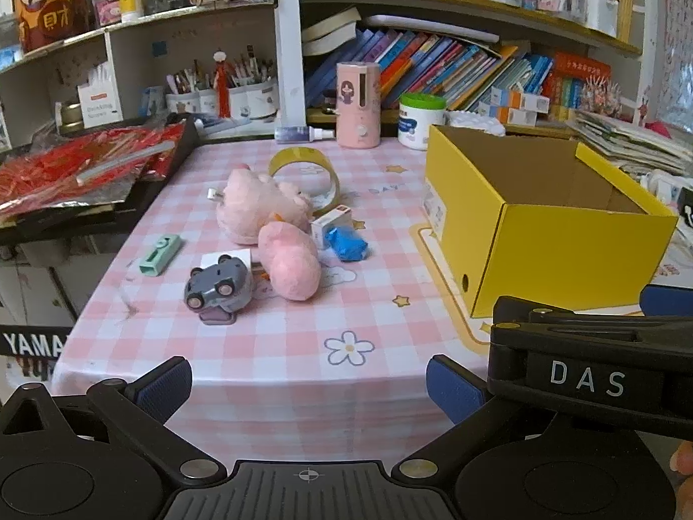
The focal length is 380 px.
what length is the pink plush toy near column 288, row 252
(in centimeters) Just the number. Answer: 8.0
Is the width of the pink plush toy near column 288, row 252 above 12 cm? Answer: No.
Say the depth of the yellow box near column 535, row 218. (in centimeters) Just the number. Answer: 26.5
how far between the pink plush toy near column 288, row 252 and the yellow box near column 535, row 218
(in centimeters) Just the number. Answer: 21.9
